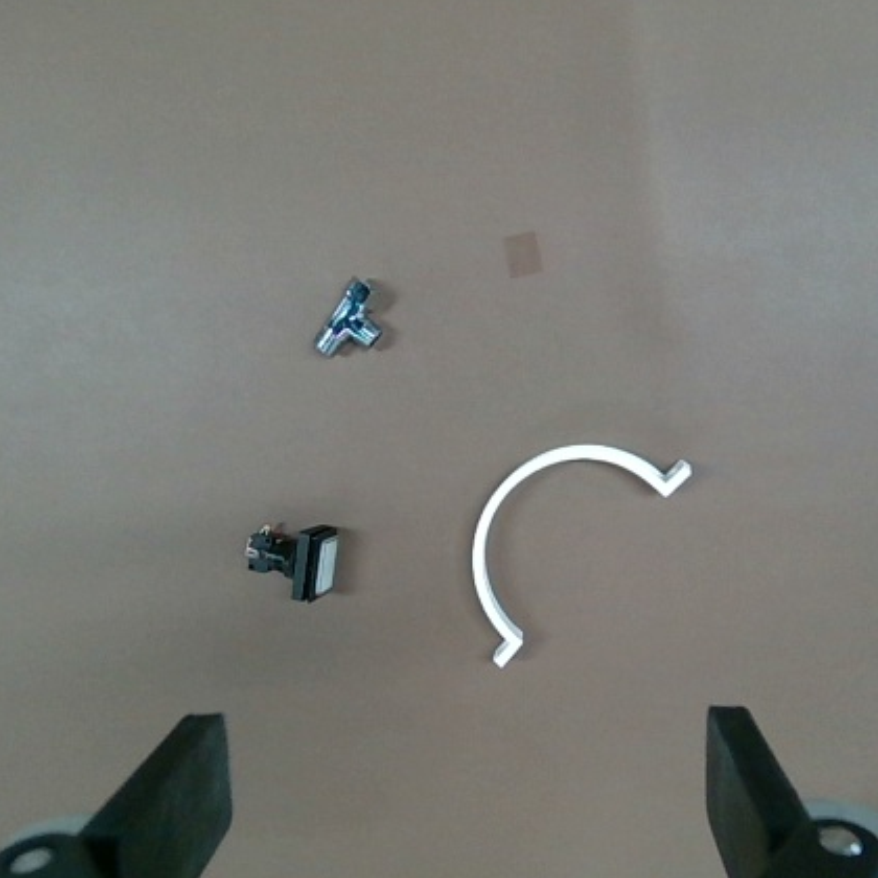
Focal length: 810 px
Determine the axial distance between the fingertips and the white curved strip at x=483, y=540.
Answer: 41.4 centimeters
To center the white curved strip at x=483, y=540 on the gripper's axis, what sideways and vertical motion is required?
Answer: 1.8 centimeters to the left / 6.0 centimeters down
